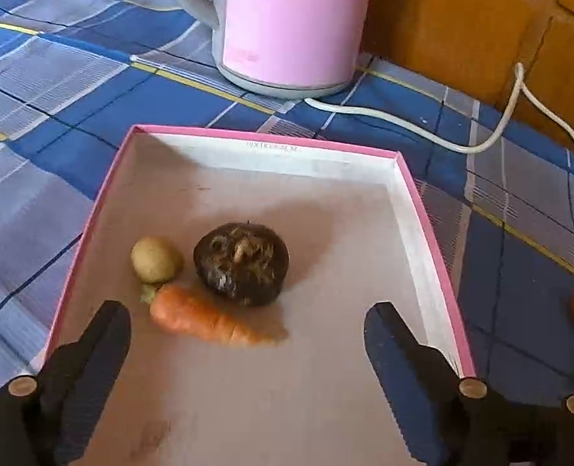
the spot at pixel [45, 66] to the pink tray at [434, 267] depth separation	0.13 m
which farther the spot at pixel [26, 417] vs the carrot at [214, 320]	the carrot at [214, 320]
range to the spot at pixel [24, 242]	0.20 m
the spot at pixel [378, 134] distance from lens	0.33 m
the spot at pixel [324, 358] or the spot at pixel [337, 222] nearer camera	the spot at pixel [324, 358]
